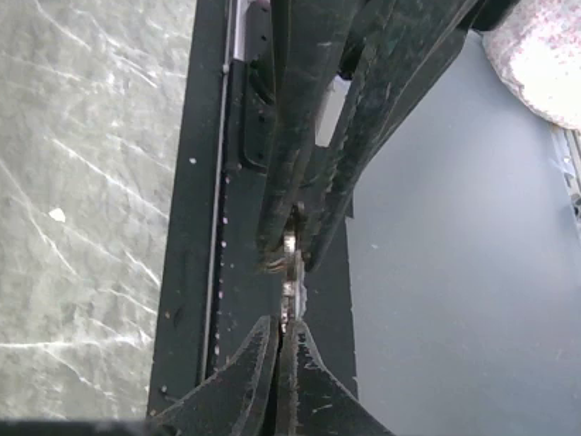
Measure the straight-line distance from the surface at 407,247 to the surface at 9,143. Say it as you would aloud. Thirty-four centimetres
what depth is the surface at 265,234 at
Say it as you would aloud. Twelve centimetres
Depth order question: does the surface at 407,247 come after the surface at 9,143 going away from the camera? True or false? True
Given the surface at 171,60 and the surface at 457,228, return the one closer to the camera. The surface at 171,60
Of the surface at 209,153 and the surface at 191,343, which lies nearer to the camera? The surface at 191,343
